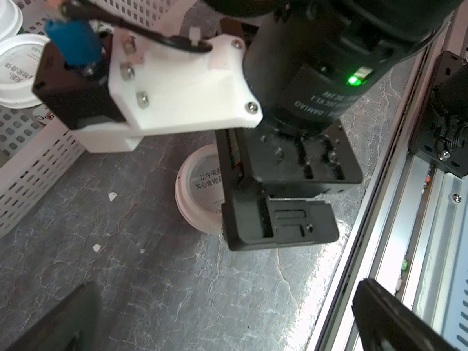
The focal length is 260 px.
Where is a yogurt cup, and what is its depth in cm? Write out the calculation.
Location: (200, 197)
Endpoints: (193, 152), (204, 231)
Span in pixels = √((204 - 193)² + (231 - 152)²) = 80 px
Actual span ≈ 6.2 cm
Depth = focal length × actual span / span in pixels = 260 × 6.2 / 80 = 20.1 cm
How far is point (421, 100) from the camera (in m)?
0.38
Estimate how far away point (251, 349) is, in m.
0.24
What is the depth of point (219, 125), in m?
0.12
